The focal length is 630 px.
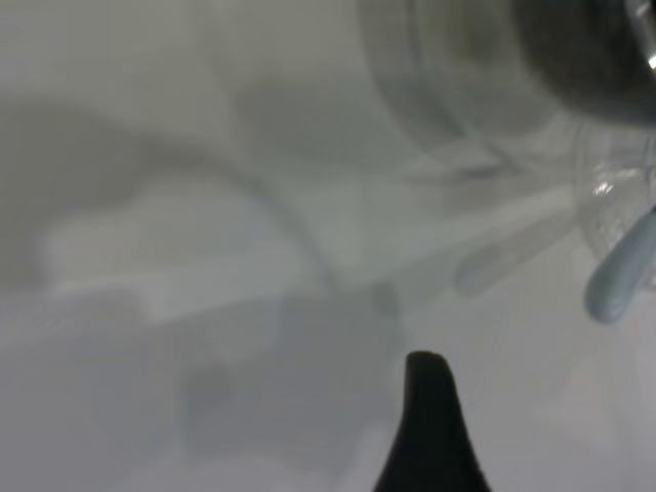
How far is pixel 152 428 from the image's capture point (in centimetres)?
17.1

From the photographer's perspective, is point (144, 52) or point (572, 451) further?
point (572, 451)

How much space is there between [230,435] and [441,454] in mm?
108

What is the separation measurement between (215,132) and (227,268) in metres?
0.039

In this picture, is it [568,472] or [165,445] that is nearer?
[165,445]

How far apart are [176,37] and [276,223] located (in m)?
0.058

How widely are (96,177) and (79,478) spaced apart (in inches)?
3.05

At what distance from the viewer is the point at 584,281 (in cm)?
25.7

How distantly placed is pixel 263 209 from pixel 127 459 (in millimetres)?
78

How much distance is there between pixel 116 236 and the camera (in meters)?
0.165

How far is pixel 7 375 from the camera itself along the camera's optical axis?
15.4 cm

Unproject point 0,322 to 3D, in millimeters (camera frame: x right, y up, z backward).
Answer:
(-80, -17, -153)

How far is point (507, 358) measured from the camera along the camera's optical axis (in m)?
0.237

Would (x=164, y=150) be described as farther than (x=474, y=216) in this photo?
No

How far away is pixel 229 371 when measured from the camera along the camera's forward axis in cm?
18.2

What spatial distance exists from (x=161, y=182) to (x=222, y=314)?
0.134ft

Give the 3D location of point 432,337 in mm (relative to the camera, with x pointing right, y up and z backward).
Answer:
(34, -30, -219)

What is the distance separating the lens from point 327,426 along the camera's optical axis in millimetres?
199

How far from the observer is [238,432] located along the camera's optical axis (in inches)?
7.25

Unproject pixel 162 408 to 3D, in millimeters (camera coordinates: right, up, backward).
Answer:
(-47, -43, -173)

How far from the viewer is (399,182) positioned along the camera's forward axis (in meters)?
0.210
